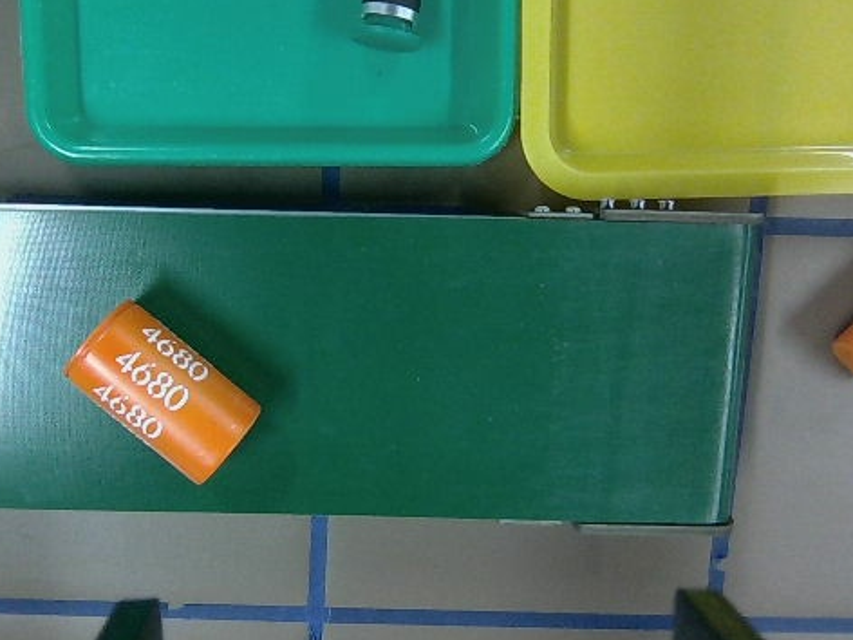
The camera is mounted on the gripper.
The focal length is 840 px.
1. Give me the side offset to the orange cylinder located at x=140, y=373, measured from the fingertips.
left 109 mm
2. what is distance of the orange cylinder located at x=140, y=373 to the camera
approx. 386 mm
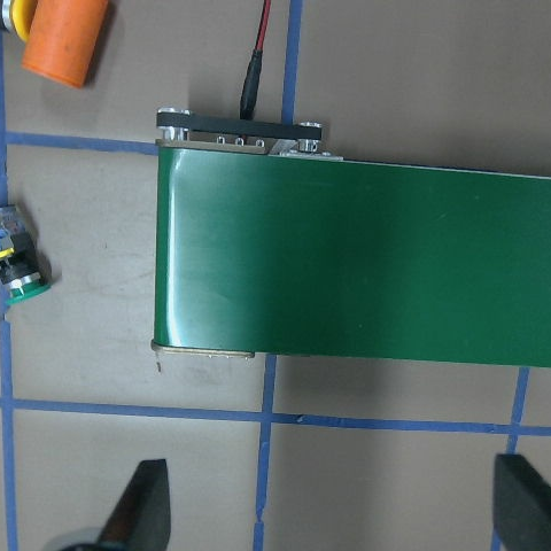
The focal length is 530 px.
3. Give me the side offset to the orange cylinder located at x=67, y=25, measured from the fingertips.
left 182 mm
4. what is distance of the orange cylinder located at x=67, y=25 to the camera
approx. 407 mm
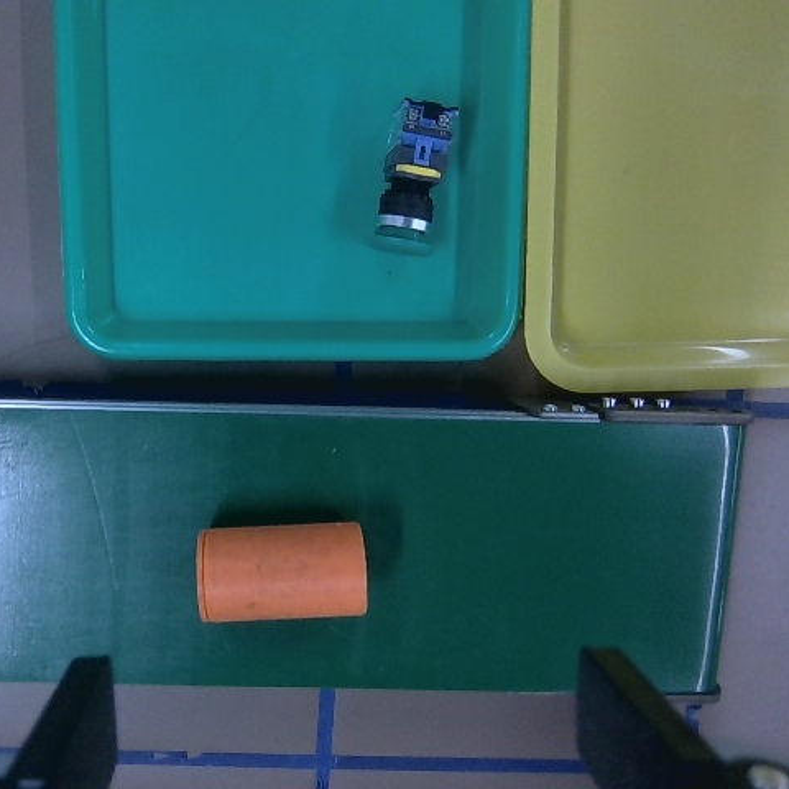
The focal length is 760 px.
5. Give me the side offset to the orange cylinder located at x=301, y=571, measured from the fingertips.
left 4 mm
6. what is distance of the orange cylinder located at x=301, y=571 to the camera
approx. 370 mm
